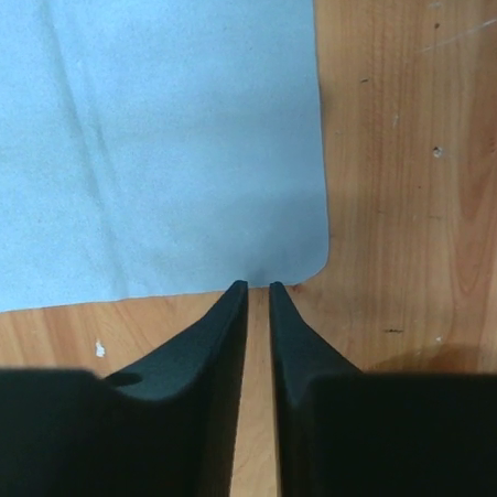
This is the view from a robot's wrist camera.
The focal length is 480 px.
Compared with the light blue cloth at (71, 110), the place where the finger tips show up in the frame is lower.
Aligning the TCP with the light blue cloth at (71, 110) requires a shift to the left.
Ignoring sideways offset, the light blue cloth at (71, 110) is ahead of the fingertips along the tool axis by 1.1 inches.
